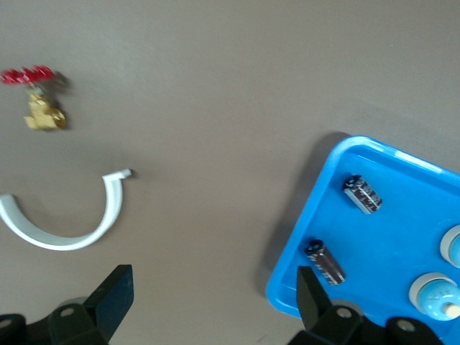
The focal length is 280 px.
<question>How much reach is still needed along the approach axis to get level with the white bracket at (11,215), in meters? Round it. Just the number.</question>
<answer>0.21</answer>
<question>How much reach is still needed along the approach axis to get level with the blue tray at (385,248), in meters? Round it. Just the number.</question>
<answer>0.23</answer>
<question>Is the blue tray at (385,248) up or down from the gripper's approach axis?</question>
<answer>down</answer>
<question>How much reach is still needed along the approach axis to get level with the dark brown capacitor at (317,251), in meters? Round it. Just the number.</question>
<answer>0.20</answer>
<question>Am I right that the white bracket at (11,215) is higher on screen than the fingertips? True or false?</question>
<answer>true</answer>
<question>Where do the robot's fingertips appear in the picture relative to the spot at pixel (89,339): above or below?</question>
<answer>above</answer>
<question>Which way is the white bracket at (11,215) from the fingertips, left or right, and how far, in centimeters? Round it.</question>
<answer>29 to the left</answer>
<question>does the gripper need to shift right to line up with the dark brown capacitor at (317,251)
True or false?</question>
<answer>true</answer>
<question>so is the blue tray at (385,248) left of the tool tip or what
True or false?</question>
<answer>false</answer>
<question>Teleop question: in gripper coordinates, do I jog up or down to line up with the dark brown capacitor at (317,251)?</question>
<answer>down</answer>
